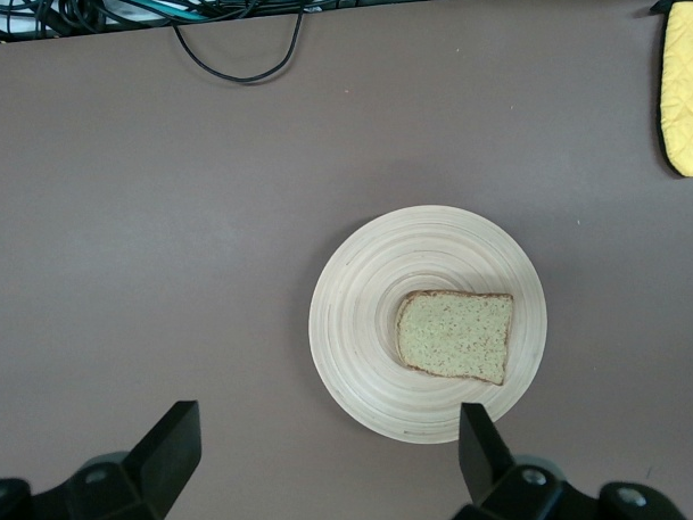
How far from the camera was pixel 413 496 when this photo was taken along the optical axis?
605 mm

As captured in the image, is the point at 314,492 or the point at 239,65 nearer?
the point at 239,65

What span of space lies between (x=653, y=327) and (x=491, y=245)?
0.919 feet

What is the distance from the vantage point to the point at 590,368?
605mm

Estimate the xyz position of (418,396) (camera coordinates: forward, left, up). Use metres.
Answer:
(0.573, -0.094, -0.178)

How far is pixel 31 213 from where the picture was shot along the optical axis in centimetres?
55.8

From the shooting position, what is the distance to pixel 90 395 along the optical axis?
1.881 feet

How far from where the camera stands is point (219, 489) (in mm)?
589

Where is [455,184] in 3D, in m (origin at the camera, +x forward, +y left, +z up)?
(0.584, -0.146, 0.100)

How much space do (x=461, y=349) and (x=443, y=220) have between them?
0.17m

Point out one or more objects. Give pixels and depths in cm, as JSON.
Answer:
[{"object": "plate", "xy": [354, 325], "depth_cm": 56.6}, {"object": "toast", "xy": [456, 335], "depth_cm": 55.7}]

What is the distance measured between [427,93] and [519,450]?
50.4cm

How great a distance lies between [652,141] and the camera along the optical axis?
1.937 feet

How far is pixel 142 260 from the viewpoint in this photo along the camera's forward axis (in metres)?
0.57

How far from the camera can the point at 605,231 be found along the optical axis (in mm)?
595

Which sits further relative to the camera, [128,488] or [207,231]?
[207,231]

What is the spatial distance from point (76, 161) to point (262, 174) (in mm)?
230
